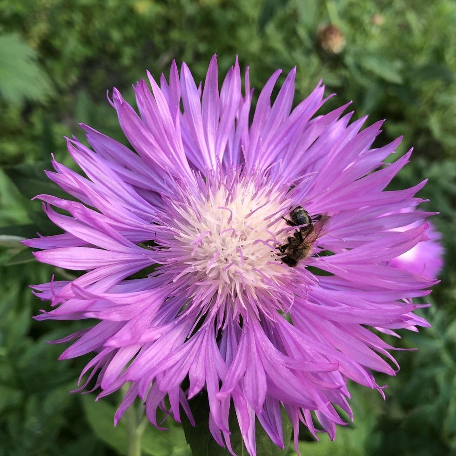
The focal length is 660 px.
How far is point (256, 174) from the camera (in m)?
0.134
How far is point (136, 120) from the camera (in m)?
0.123
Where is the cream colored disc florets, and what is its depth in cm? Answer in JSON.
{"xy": [235, 237], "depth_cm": 12.8}
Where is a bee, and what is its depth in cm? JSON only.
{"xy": [300, 236], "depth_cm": 12.4}
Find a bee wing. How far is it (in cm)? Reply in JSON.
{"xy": [316, 230], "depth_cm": 12.6}
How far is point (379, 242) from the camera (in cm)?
12.1
